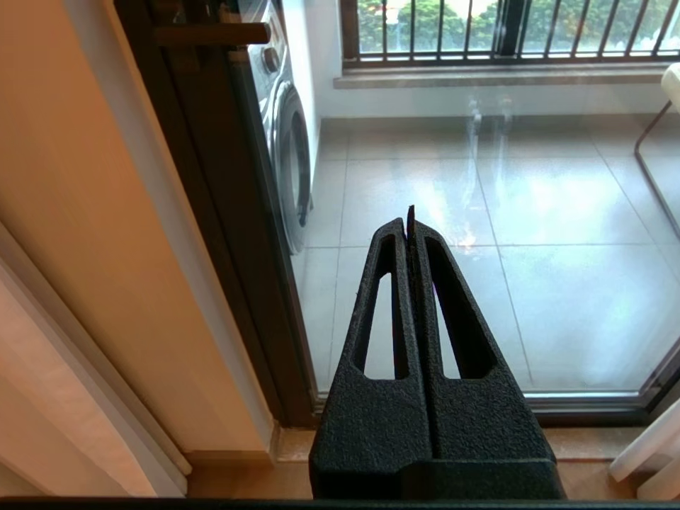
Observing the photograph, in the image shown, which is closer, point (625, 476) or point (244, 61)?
point (244, 61)

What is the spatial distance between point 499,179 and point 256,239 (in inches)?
15.62

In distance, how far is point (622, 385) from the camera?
114.1 cm

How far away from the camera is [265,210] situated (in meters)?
0.69

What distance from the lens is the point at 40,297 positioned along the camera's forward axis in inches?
25.26

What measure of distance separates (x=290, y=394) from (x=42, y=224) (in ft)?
2.19

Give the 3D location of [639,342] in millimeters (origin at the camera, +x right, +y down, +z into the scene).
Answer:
(694, 204, 1017)

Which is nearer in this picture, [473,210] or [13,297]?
[13,297]

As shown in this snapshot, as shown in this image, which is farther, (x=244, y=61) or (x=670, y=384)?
(x=670, y=384)

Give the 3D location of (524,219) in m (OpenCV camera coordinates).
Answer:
(0.316, -0.060, 0.772)

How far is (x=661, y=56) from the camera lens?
0.55 m

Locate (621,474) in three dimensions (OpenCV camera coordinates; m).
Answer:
(0.666, 0.522, 1.031)

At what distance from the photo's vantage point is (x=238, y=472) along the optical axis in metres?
1.15

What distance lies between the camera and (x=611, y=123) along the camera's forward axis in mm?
630

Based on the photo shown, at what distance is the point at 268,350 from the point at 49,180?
21.08 inches

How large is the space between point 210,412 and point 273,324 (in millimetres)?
254

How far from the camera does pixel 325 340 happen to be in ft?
3.40

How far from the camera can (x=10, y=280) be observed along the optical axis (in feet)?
1.84

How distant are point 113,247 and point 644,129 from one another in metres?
0.75

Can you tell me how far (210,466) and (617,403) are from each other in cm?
105.3

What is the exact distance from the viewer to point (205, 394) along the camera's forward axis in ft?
2.97
